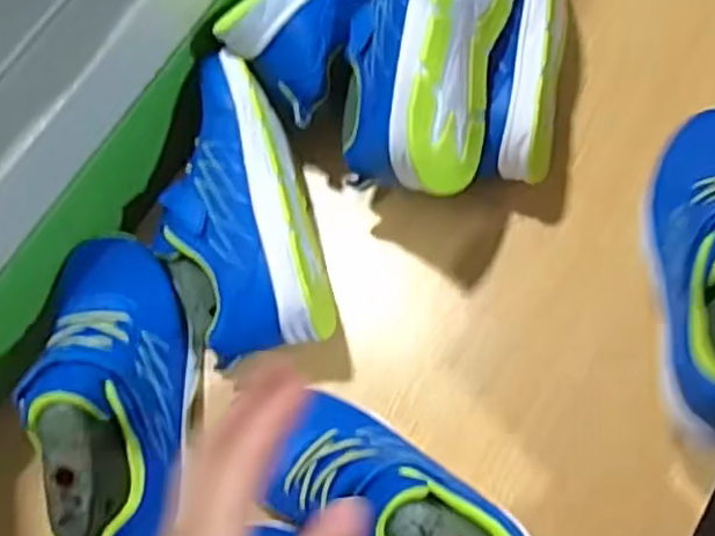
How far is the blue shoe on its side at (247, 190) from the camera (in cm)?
52.2
